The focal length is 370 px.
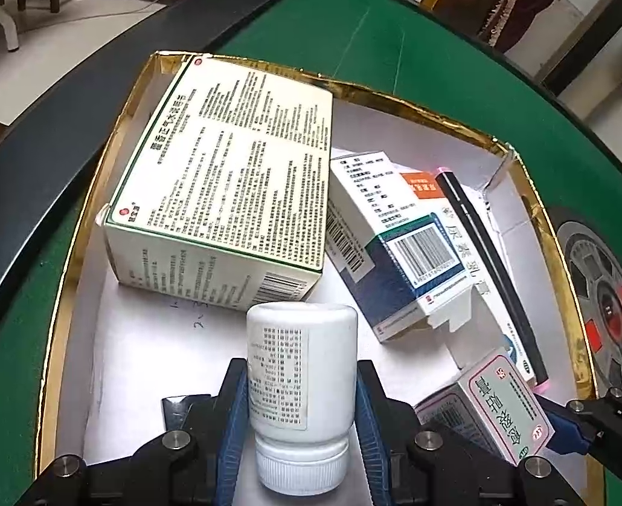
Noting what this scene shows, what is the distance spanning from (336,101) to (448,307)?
0.117m

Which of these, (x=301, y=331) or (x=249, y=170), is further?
(x=249, y=170)

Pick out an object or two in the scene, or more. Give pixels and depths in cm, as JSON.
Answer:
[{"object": "white pill bottle", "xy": [301, 396], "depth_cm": 9.5}, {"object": "large green-edged box", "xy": [232, 173], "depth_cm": 12.1}, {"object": "gold-rimmed cardboard tray", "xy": [87, 227], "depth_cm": 10.5}]

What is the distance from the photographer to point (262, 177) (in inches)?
4.92

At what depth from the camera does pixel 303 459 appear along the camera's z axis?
0.095m

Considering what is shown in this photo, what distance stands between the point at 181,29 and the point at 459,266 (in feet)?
0.791

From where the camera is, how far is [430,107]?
28.8 cm

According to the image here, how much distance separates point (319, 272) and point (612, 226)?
17.70 inches

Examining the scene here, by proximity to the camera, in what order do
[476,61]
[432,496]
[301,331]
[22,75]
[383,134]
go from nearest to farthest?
1. [432,496]
2. [301,331]
3. [383,134]
4. [476,61]
5. [22,75]

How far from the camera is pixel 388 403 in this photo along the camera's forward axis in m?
0.093

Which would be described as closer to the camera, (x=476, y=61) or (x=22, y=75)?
(x=476, y=61)

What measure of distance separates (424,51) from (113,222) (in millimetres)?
392

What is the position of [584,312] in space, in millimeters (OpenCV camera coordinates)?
(219, 42, 236)

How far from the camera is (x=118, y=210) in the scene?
0.101 metres

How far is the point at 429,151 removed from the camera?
0.215 metres

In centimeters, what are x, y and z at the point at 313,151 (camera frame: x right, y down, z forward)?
(0.1, -3.9, 14.0)

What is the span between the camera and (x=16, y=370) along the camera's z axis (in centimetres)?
10.1

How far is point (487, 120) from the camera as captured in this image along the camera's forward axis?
32.5cm
